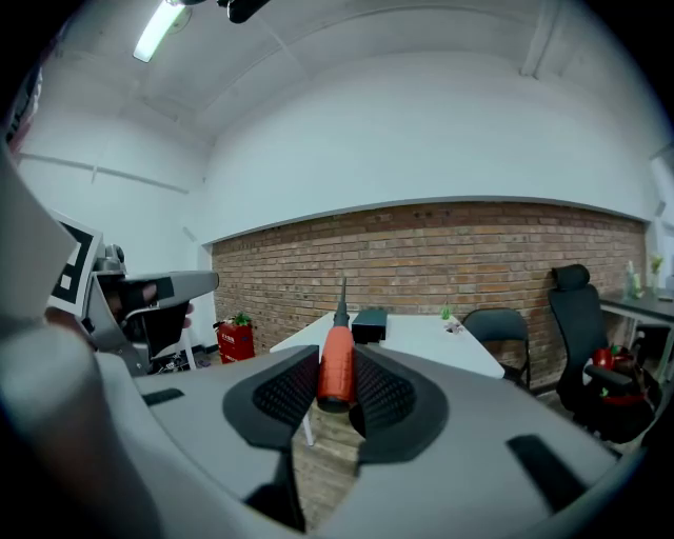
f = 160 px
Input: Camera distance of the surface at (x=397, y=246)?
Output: Approx. 929 mm
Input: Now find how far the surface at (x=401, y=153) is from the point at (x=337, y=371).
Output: Approx. 1077 mm
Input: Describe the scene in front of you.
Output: A gripper is holding a slim, pointed tool in a room with a white table standing near a wall. Chairs stand off to the right, and another handheld gripper device with a black-and-white marker is visible on the left. There is also a potted plant on the left and a lit lamp on the ceiling.
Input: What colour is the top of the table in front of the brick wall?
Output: The table top is white.
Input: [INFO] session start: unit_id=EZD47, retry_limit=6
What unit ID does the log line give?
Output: EZD47
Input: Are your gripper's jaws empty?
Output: No, they are holding a tool with a thin, pointed tip.
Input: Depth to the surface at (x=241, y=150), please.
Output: Approx. 1346 mm
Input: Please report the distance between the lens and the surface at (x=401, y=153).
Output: Approx. 779 mm
